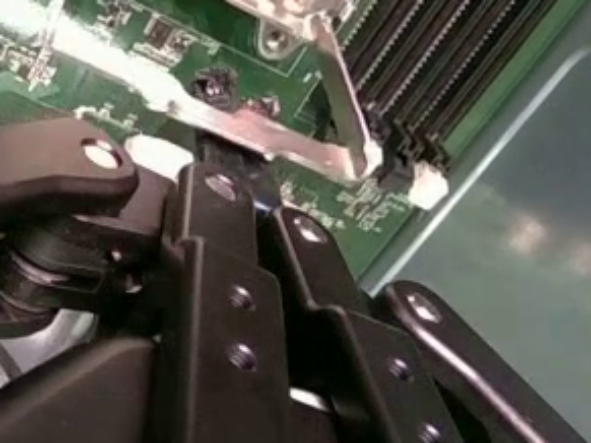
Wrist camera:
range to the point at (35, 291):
109 millimetres
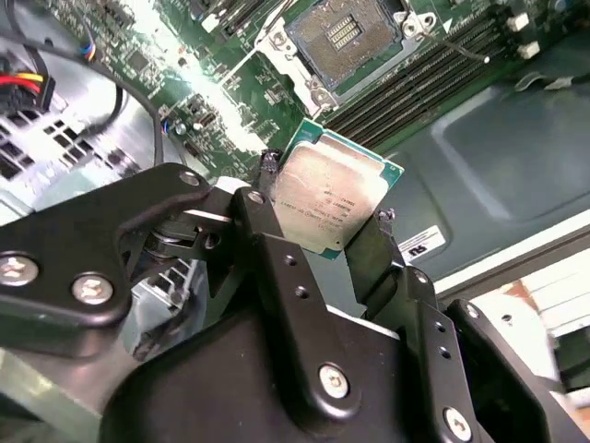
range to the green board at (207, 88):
260 millimetres
